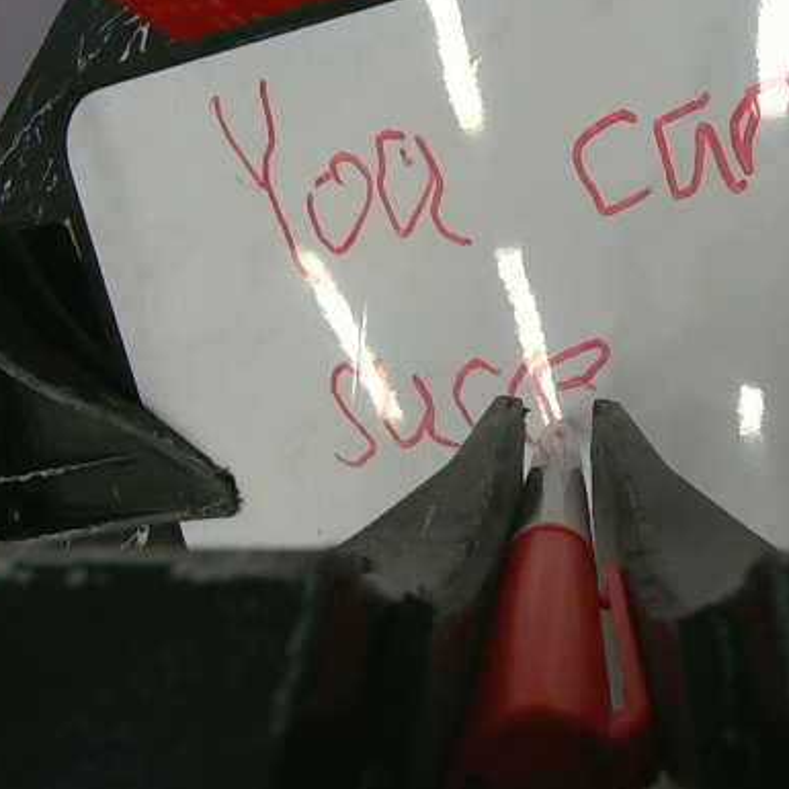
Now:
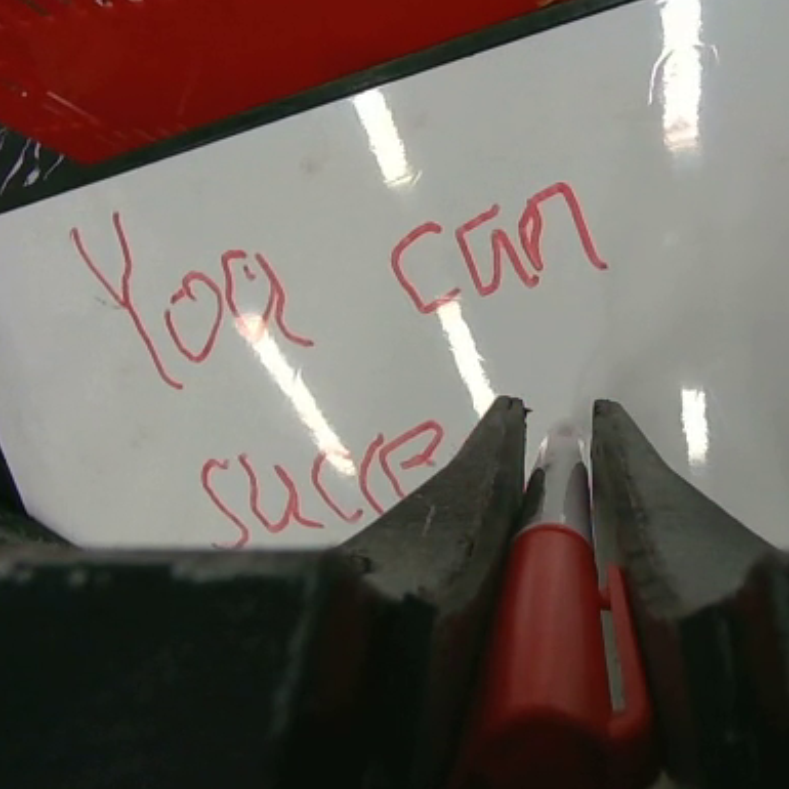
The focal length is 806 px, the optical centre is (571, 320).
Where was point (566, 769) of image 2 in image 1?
on the gripper
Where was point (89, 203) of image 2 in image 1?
[234, 70]
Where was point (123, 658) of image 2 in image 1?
on the gripper
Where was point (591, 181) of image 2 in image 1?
out of view
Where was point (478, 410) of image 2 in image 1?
[656, 331]
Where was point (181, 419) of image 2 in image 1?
[314, 315]
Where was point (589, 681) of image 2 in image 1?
on the gripper
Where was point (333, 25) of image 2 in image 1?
out of view
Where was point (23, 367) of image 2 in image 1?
[149, 247]
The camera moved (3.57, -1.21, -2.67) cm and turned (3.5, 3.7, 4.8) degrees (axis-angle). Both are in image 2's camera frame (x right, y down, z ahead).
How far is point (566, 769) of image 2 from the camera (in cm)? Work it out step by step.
In image 1: it moves with the camera, so can't triangulate
Depth by eye ≈ 6.5 cm
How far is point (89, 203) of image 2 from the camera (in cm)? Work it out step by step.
In image 1: (234, 70)
Lens distortion: small
Without the rotation = (234, 70) rotated by (-3.5, -3.7, -4.8) degrees = (159, 148)
Parallax in x = 159 − 89 = 70 px
Pixels from centre = 159 − 571 = -412 px
Depth = (focal length × move right − pixels from centre × move ahead) ÷ parallax = (806 × 3.57 − (-412) × (-2.67)) ÷ 70 = (2877.42 − 1100.04) ÷ 70 = 1777.38 ÷ 70 = 25.4 cm
